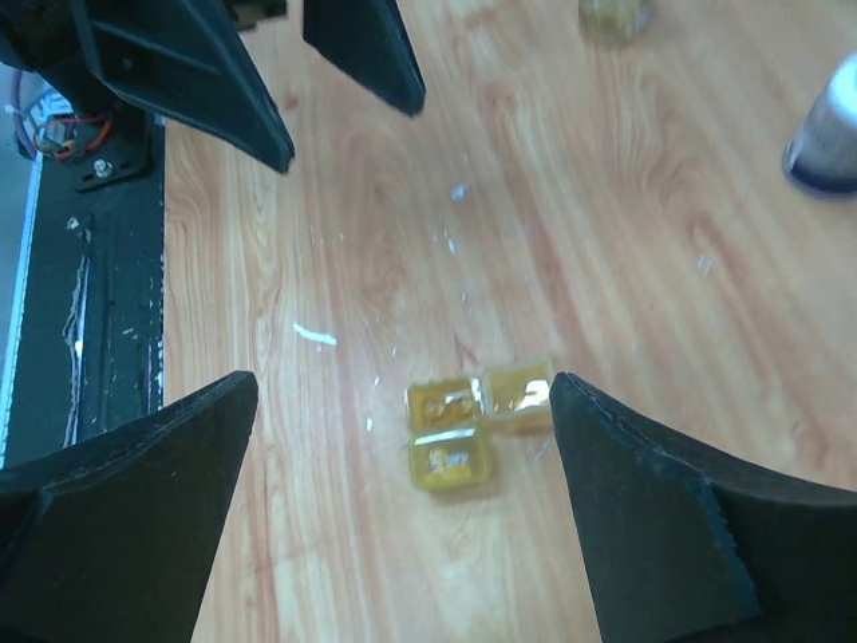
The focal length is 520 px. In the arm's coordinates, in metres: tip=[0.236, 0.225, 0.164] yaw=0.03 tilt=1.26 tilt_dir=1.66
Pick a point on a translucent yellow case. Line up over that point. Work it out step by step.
Translucent yellow case: at (453, 458)
Spot straight below the gripper: (460, 451)
Error right in the image ≈ -0.003 m
Error up in the image ≈ -0.004 m
Image right, in the arm's axes = (cos(yaw), sin(yaw)) = (cos(0.03), sin(0.03)) = (1.000, 0.030)
Image up, in the arm's axes = (-sin(yaw), cos(yaw)) = (-0.030, 1.000)
Move = error right × image right + error up × image up = -0.003 × (1.000, 0.030) + (-0.004) × (-0.030, 1.000) = (-0.003, -0.004) m
Goal = tip + move = (0.236, 0.225) + (-0.003, -0.004) = (0.233, 0.221) m
Length of the move = √((-0.003)² + (-0.004)²) = 0.005 m
Lined up already (within 0.02 m)? 0.005 < 0.02, so yes
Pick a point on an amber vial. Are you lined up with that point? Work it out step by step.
Amber vial: at (608, 20)
Spot straight below the gripper: (460, 451)
Error right in the image ≈ 0.113 m
Error up in the image ≈ 0.297 m
Image right, in the arm's axes = (cos(yaw), sin(yaw)) = (cos(0.03), sin(0.03)) = (1.000, 0.030)
Image up, in the arm's axes = (-sin(yaw), cos(yaw)) = (-0.030, 1.000)
Move = error right × image right + error up × image up = 0.113 × (1.000, 0.030) + 0.297 × (-0.030, 1.000) = (0.104, 0.300) m
Goal = tip + move = (0.236, 0.225) + (0.104, 0.300) = (0.340, 0.525) m
Length of the move = √(0.104² + 0.300²) = 0.318 m
Lined up (within 0.02 m)? 0.318 ≥ 0.02, so no
